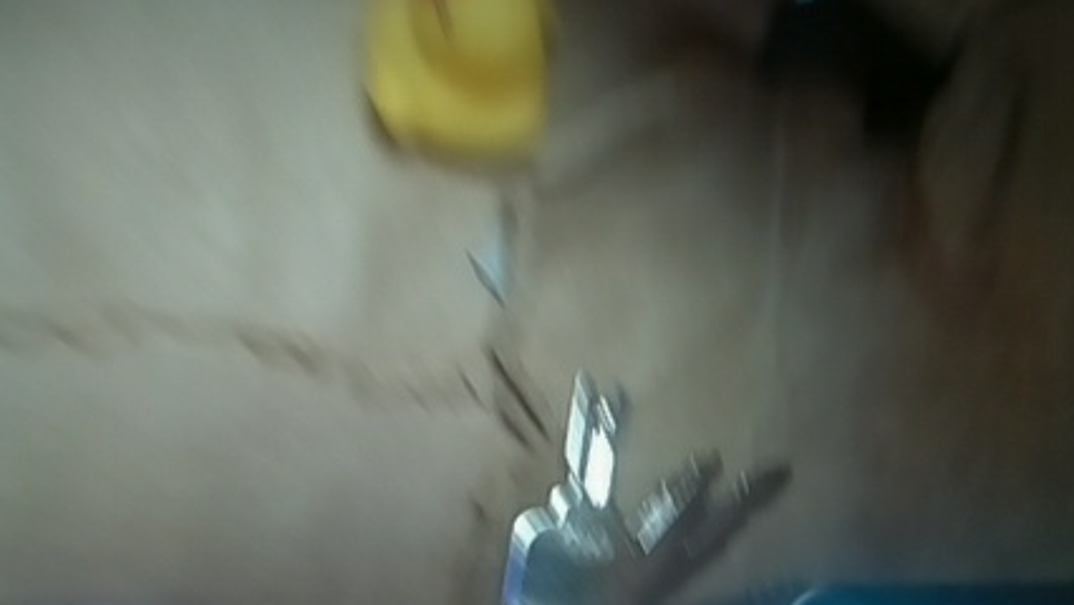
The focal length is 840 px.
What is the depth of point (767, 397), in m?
0.152
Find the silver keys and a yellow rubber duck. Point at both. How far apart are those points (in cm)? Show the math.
Silver keys: pixel (588, 560), depth ≈ 14.6 cm
Yellow rubber duck: pixel (460, 51), depth ≈ 12.2 cm
Difference in the image plane ≈ 8.4 cm
Depth difference = 14.6 − 12.2 = 2.4 cm
Straight-line distance = √(difference in the image plane² + depth difference²) = √(8.4² + 2.4²) = 8.7 cm
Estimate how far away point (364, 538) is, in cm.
14.0
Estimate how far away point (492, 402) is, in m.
0.145
